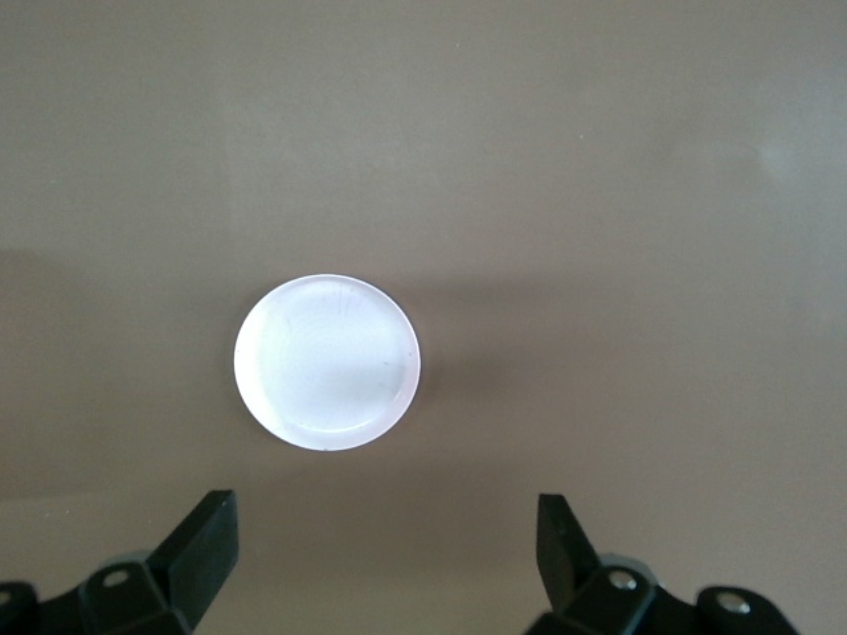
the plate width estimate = 18.6 cm
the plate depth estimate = 53.0 cm
